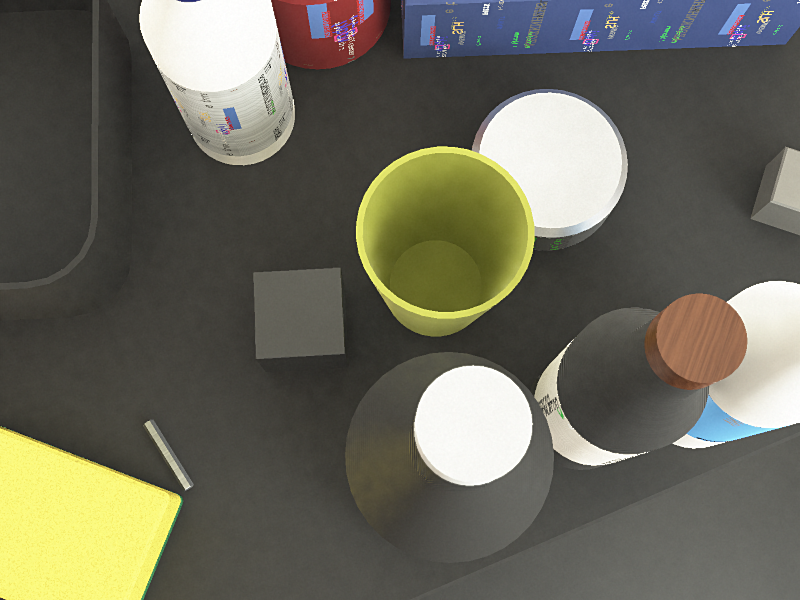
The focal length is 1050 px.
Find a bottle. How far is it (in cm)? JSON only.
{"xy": [459, 447], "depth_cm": 26.9}
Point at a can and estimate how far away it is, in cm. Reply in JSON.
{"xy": [558, 161], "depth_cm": 56.7}
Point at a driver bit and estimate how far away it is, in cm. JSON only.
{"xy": [168, 455], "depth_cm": 56.1}
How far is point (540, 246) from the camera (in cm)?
58.0
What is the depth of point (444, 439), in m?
0.27
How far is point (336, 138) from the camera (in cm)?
60.6
